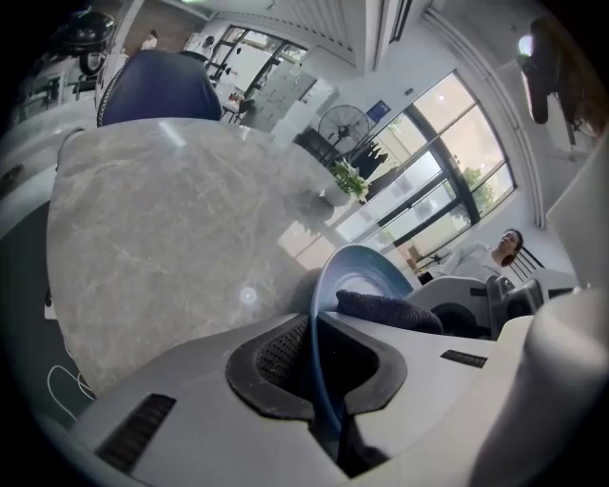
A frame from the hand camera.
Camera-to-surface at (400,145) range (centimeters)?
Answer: 245.5
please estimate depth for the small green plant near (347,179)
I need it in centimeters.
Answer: 27.2
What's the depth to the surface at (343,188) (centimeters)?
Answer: 28.0
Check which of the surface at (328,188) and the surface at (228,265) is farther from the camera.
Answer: surface at (328,188)
